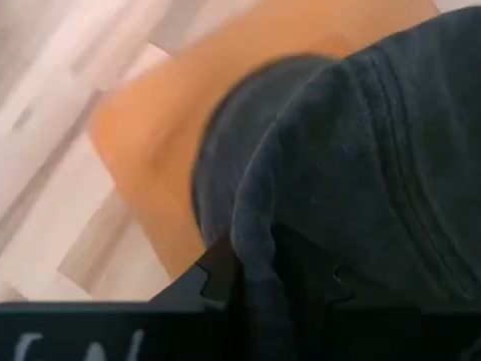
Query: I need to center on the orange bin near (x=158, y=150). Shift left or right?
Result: left
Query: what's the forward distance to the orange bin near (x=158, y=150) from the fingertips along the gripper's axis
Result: roughly 138 millimetres
